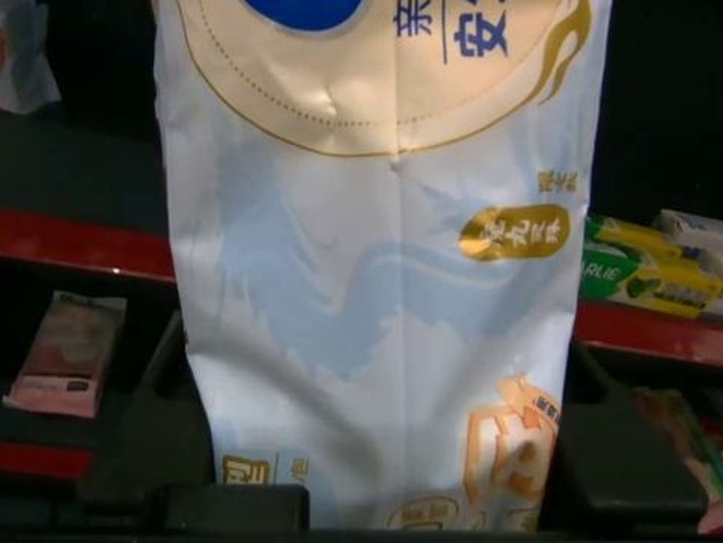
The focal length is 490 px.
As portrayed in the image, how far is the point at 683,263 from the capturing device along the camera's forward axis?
0.481 meters

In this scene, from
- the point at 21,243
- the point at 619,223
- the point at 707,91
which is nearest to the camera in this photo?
the point at 21,243

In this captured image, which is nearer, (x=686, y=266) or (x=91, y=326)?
(x=686, y=266)

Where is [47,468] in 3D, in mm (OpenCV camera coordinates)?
(-420, 263, 626)

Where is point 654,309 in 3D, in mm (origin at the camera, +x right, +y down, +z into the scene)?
(272, 36, 488)

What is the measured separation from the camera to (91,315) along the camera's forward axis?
74.2cm

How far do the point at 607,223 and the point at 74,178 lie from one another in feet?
1.652

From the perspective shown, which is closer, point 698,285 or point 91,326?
point 698,285

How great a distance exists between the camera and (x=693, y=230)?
523 millimetres

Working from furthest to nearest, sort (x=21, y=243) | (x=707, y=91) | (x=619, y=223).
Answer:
(x=707, y=91), (x=619, y=223), (x=21, y=243)

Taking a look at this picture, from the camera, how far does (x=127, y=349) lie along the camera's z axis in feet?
2.472

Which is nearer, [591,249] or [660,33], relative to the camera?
[591,249]

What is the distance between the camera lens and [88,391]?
2.162 feet

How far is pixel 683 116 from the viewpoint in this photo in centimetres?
67.8

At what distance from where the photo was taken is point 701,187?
0.737m

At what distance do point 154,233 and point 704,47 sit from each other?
0.669 metres

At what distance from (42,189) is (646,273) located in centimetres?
53.5

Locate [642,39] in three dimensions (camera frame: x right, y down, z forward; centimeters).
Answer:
(33.2, -27.5, 61.9)

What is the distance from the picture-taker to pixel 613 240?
0.481 m

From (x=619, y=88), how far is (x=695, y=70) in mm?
89

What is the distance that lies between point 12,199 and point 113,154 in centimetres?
10.5

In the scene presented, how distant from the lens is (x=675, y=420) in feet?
2.969

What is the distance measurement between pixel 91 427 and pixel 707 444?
3.227ft
